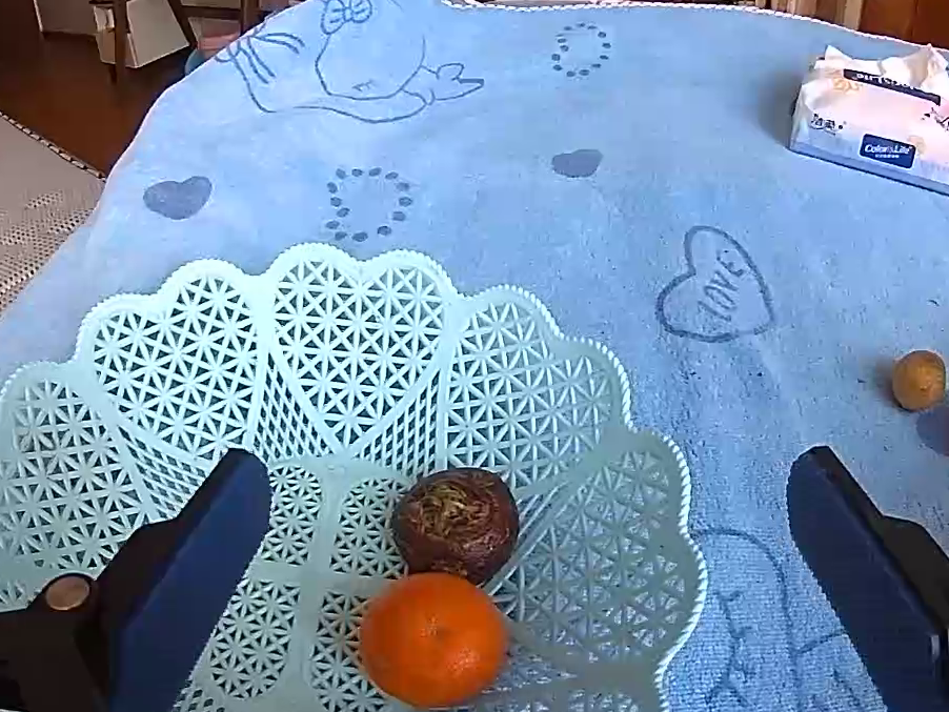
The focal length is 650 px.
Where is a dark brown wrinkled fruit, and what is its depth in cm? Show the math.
Location: (457, 517)
Opposite edges: (392, 511), (518, 533)
Size in pixels = √((518 - 392)² + (533 - 511)²) = 128 px
Real size ≈ 3.9 cm
Depth = focal length × real size / size in pixels = 650 × 3.9 / 128 = 19.8 cm
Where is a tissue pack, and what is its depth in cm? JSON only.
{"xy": [895, 119], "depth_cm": 35.7}
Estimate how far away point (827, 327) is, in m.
0.280
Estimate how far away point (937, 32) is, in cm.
117.7
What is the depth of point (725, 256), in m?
0.318
